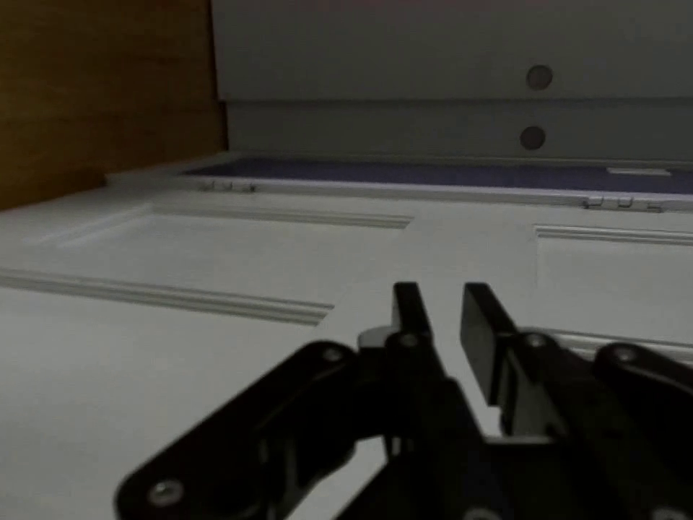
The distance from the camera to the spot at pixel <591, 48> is 127.1 cm.
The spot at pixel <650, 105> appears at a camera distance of 127.2 cm.
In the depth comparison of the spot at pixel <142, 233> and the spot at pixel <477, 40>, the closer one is the spot at pixel <142, 233>.
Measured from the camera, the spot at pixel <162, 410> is 38.3 cm away.
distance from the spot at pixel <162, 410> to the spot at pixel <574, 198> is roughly 77.6 cm
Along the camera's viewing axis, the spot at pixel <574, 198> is 91.3 cm out.
